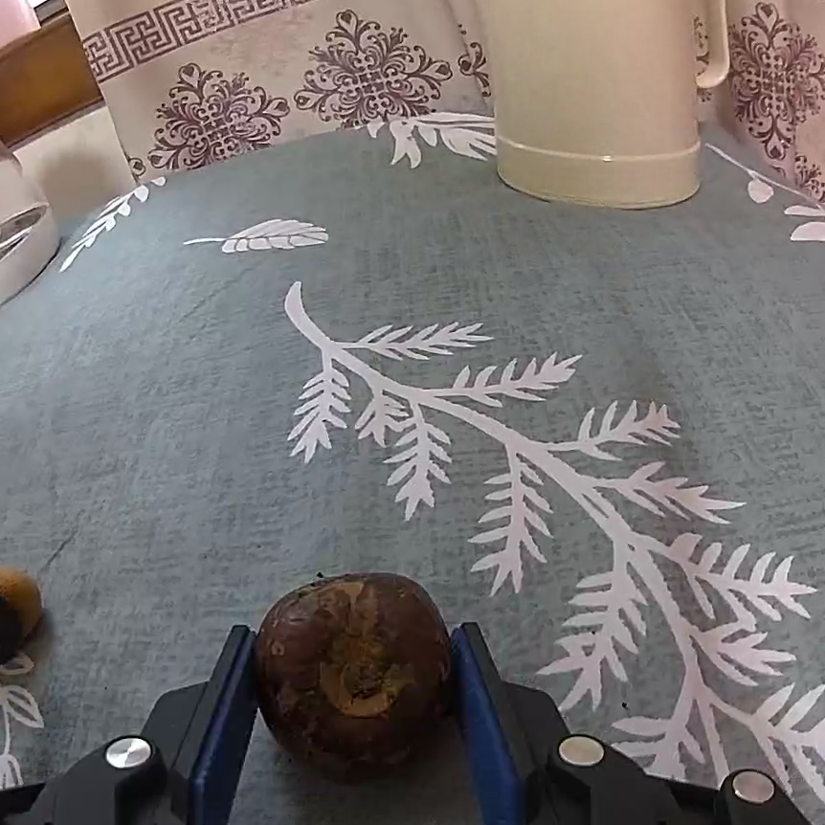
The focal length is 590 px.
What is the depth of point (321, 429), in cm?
18.8
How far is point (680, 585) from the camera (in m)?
0.12
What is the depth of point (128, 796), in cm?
6.6
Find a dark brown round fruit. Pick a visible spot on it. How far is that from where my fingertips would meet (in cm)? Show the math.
Where the fingertips would meet: pixel (360, 650), depth ≈ 12.9 cm
Dark brown round fruit: pixel (351, 655), depth ≈ 10.5 cm
Forward = object depth − fingertip depth = 10.5 − 12.9 = -2.4 cm
Right of the fingertips ≈ -0.2 cm
Down from the fingertips ≈ -0.6 cm
Straight-line distance = √(forward² + right² + down²) = √((-2.4)² + (-0.2)² + (-0.6)²) = 2.5 cm
